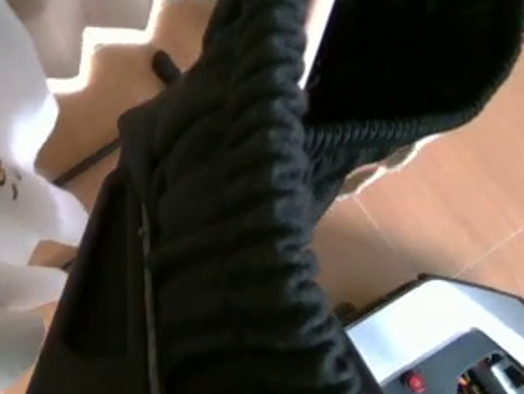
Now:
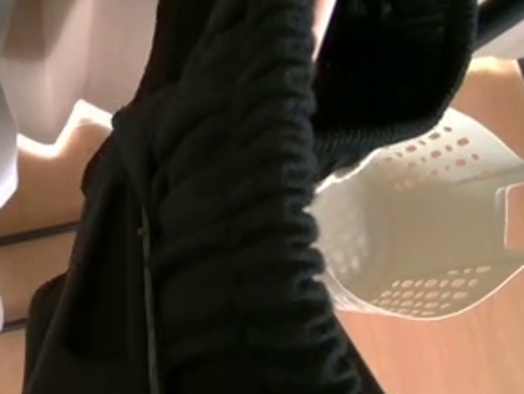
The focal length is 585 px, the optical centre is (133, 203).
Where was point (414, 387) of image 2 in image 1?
[497, 161]
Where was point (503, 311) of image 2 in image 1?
out of view
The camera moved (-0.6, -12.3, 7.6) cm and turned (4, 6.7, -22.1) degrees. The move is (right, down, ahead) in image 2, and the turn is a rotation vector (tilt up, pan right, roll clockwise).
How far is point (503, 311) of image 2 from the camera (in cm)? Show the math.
Match in image 1: out of view, so can't triangulate
Depth by eye ≈ 127.1 cm
